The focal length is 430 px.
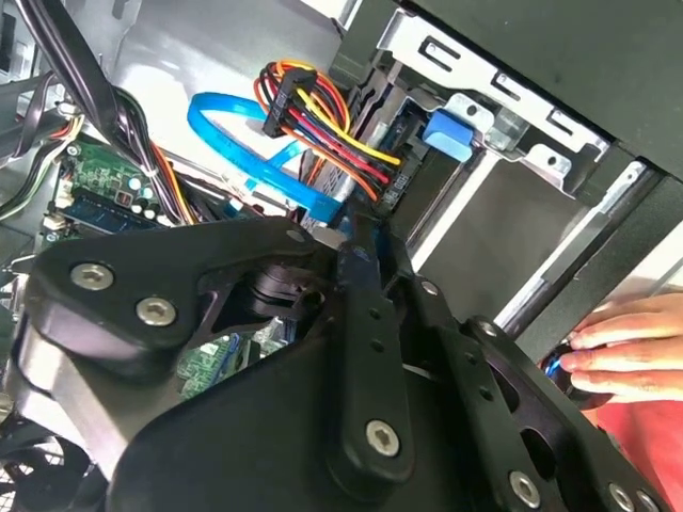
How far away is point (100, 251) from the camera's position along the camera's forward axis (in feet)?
0.248

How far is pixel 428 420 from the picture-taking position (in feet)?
0.263

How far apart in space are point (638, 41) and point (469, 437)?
0.389ft

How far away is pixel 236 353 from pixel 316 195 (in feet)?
0.728

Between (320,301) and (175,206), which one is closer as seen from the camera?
(320,301)

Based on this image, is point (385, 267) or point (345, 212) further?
point (345, 212)

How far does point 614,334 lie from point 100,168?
420mm

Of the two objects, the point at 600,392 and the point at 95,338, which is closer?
the point at 95,338

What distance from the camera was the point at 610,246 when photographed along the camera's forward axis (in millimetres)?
149

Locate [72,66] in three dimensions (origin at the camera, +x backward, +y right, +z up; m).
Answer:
(-0.156, -0.099, 0.070)

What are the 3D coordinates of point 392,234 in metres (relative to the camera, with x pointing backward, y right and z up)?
(-0.148, 0.018, 0.007)

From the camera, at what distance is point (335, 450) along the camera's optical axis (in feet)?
0.201

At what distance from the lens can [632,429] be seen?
0.546m

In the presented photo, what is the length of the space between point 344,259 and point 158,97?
0.229 m

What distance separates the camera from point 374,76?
0.206 meters

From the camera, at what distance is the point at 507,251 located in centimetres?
20.1

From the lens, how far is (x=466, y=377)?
0.283 feet

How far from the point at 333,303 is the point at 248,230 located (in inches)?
1.07

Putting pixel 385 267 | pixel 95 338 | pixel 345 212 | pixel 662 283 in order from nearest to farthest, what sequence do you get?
pixel 95 338, pixel 385 267, pixel 345 212, pixel 662 283

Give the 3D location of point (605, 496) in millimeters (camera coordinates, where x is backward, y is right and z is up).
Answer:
(-75, 47, -43)

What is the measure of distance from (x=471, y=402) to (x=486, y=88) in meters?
0.092

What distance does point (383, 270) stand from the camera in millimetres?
134

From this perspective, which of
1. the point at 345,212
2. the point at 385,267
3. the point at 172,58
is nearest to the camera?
the point at 385,267
